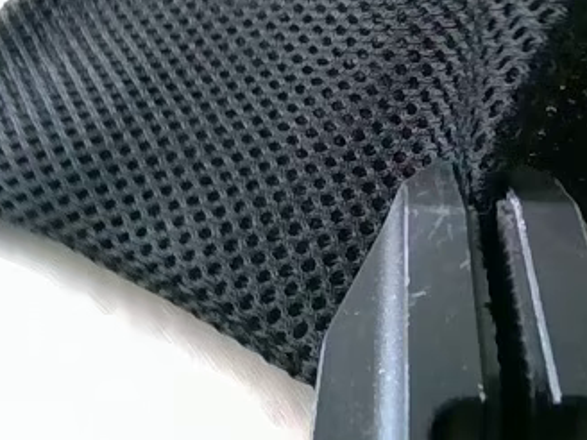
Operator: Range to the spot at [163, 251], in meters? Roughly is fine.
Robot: 0.14 m
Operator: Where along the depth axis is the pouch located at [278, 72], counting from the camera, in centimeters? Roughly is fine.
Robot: 14 cm
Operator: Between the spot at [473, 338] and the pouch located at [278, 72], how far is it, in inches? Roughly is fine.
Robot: 4 in
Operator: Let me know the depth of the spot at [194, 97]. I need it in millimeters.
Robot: 153 mm
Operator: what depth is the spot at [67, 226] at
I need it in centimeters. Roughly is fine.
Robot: 16 cm
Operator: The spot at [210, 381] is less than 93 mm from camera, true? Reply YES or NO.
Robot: NO
